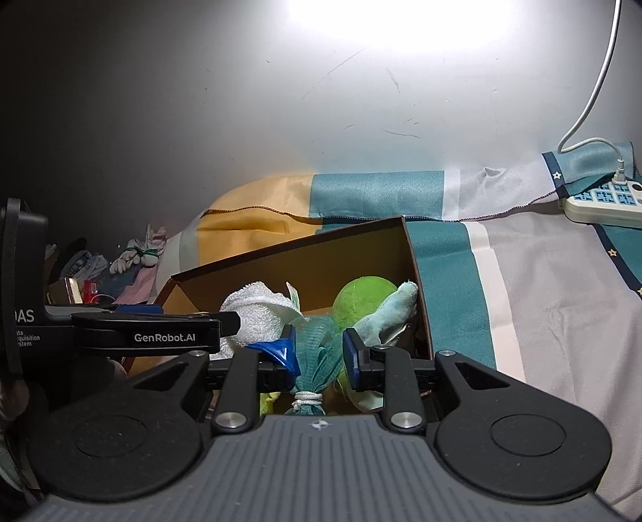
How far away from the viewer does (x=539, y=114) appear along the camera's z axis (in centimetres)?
36.0

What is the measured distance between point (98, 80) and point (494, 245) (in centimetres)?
92.8

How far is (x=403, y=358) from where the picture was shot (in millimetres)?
89

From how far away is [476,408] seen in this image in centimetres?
5.6

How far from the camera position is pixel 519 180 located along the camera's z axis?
1.299 feet

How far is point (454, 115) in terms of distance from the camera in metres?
0.416

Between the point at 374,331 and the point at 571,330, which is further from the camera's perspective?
the point at 571,330

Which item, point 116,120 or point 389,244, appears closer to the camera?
point 389,244

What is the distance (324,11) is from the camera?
356 mm

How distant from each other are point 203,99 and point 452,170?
0.491m

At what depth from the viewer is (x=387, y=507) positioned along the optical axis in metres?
0.033

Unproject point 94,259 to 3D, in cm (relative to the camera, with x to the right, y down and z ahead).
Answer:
(-72.1, -0.2, 74.9)

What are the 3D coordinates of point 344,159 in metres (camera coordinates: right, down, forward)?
(0.041, -0.184, 0.522)

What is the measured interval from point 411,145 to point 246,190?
32.4cm

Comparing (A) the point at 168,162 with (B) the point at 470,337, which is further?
(A) the point at 168,162

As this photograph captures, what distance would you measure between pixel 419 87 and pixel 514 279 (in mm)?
326

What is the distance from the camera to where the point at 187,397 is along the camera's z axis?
0.065 meters

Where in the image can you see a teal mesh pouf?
(316, 357)
